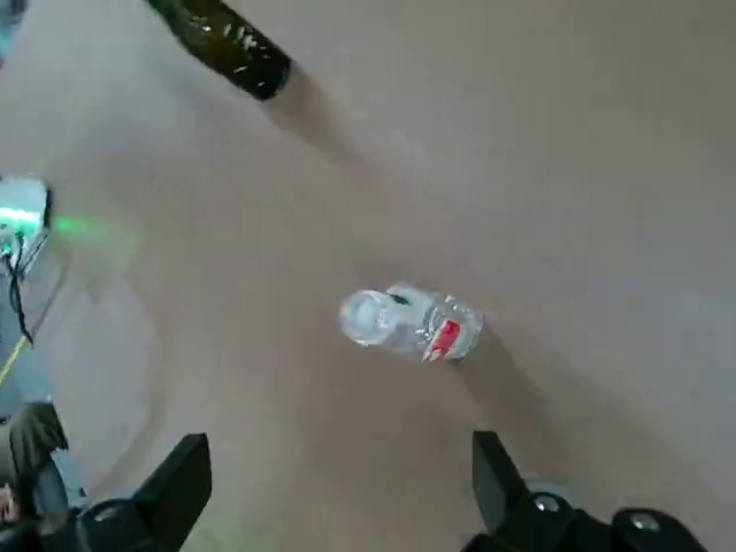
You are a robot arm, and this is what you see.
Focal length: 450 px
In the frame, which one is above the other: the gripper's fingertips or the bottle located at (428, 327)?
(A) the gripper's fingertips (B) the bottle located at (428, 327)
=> B
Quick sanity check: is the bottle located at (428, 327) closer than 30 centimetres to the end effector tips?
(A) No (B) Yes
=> B
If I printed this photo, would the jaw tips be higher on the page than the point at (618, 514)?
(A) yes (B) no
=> A
